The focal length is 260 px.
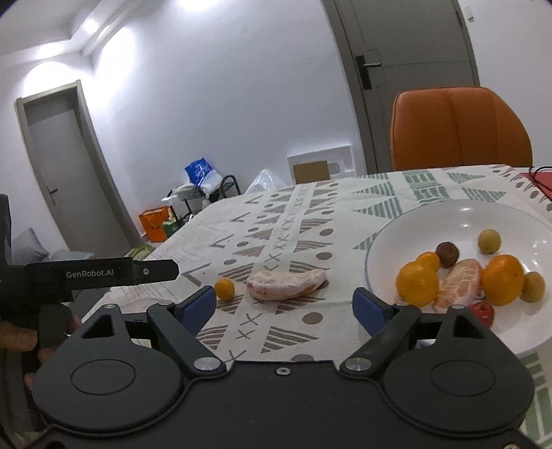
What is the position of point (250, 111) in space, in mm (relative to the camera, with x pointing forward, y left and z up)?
(1687, 238, 827)

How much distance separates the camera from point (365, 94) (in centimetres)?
140.2

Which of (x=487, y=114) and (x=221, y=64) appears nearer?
(x=487, y=114)

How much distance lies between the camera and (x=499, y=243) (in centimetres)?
19.2

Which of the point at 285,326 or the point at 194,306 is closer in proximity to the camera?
the point at 194,306

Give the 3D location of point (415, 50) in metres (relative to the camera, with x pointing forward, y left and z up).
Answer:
(1.142, -0.802, 1.084)

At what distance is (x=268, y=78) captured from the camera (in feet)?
5.01

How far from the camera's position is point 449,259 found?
20.5cm

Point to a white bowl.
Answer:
[414, 225]

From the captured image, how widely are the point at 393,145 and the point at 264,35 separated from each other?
1.38 metres

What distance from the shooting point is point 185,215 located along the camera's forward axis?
7.428ft

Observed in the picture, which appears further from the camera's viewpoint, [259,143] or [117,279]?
[259,143]

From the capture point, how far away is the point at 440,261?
0.671 ft

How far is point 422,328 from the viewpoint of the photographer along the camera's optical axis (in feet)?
0.26

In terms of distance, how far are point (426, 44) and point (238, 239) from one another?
64.19 inches

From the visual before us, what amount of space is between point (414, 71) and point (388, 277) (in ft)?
5.21

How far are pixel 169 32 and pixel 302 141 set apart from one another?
1.44m

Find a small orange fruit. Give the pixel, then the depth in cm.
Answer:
[224,288], 27.7 cm

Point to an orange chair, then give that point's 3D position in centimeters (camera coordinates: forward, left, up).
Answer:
(459, 128), at (59.2, -52.1, 29.6)

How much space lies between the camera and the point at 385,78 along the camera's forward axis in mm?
1305

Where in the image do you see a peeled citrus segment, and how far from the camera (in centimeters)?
(286, 283), 25.4 centimeters
